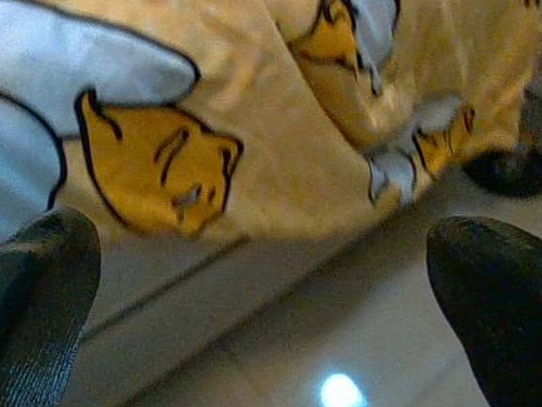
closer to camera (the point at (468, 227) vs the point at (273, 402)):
The point at (468, 227)
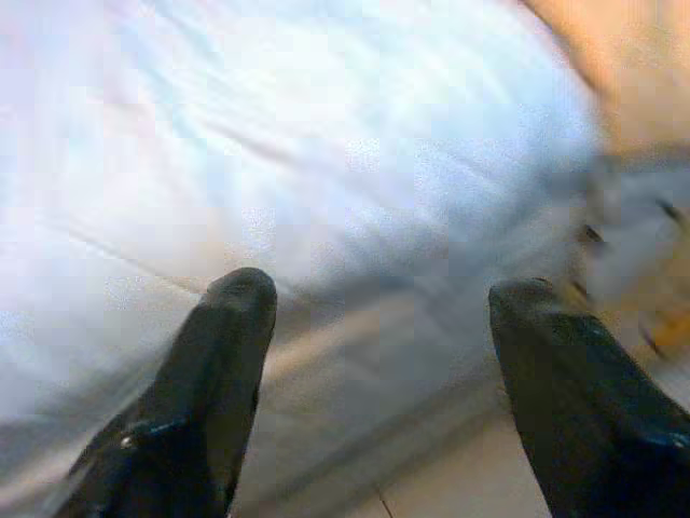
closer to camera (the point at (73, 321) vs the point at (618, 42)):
The point at (73, 321)
